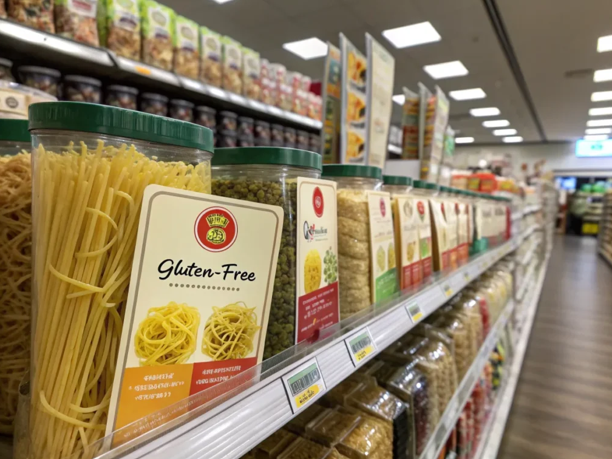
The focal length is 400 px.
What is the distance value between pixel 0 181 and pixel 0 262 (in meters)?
0.10

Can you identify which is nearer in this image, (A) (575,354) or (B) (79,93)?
(B) (79,93)

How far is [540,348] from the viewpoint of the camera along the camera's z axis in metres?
3.56

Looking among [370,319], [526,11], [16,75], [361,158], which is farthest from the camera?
[526,11]

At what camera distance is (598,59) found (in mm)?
6010

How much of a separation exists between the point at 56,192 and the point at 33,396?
0.20 m

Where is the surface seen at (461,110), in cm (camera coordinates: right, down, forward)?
(369, -282, 945)

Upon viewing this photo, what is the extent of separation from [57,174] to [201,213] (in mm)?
136

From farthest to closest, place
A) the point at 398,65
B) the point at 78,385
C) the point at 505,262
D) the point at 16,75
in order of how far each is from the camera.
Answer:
the point at 398,65
the point at 505,262
the point at 16,75
the point at 78,385

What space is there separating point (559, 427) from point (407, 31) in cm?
466

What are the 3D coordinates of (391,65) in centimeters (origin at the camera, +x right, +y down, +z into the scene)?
(37, -71, 171)

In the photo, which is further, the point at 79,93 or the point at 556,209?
the point at 556,209

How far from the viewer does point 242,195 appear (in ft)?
1.88

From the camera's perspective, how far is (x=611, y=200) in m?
9.42

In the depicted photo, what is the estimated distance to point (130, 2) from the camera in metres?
1.79

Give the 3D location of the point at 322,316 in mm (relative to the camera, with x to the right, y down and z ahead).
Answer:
(27, 145, 668)

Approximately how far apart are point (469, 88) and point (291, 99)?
20.3ft

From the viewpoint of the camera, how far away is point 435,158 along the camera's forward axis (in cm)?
203

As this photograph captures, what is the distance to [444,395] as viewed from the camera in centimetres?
126

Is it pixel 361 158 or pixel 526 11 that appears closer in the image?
pixel 361 158

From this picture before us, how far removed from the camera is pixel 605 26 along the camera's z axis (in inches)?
194

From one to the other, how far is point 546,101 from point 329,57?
29.1 feet

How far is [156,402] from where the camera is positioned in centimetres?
41
